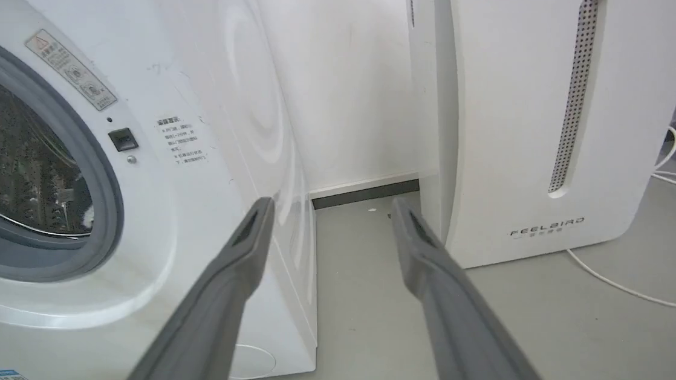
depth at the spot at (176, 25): 0.242 m
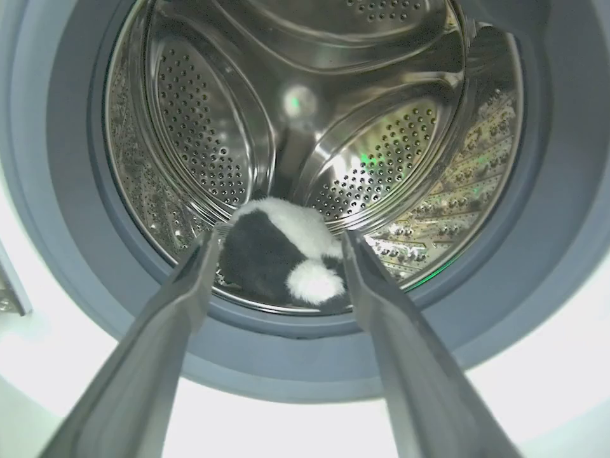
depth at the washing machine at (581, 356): 0.227 m
